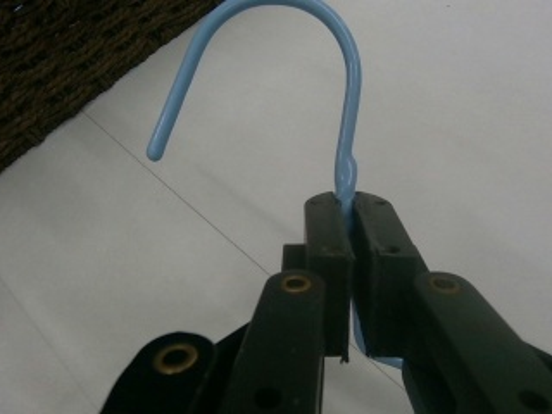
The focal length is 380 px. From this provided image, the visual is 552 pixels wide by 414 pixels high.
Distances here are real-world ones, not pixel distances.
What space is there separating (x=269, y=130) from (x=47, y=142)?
13.9 cm

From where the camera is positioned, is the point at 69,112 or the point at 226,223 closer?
the point at 226,223

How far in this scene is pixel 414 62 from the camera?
0.23 meters

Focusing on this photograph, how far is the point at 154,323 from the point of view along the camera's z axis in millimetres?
182

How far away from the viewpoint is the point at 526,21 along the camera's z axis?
0.23m

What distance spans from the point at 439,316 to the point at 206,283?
14.1 centimetres

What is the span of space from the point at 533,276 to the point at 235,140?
170mm

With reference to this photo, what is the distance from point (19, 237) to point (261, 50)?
0.18 m

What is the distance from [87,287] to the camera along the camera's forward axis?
196 mm

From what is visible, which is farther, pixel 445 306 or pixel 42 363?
pixel 42 363

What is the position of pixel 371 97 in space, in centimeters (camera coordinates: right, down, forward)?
(5.8, -6.6, 22.1)

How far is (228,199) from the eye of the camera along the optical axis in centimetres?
20.6

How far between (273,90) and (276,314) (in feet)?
0.64

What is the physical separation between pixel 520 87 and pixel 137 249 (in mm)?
234

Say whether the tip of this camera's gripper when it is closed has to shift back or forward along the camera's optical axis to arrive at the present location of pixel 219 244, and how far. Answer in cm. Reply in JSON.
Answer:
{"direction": "forward", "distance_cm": 8.4}

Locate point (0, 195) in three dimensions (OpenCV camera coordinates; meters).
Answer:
(-0.158, -0.006, 0.230)

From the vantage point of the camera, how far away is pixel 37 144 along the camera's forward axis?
24.0cm

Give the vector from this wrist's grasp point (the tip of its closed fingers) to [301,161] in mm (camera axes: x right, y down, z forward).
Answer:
(-5, -32, 98)

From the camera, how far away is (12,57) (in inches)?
8.27

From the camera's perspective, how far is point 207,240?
0.20m

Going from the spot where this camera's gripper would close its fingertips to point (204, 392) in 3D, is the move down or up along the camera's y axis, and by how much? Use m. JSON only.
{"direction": "down", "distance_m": 0.019}

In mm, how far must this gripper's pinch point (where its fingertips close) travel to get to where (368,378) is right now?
83

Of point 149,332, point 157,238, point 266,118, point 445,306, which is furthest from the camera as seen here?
point 266,118

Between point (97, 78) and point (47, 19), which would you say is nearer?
point (47, 19)

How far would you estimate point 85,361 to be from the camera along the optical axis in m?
0.18

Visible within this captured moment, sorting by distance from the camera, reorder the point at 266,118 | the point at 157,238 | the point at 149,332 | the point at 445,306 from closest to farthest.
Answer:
1. the point at 445,306
2. the point at 149,332
3. the point at 157,238
4. the point at 266,118

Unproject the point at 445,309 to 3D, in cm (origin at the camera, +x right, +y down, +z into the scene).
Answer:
(2.9, 1.8, 6.2)
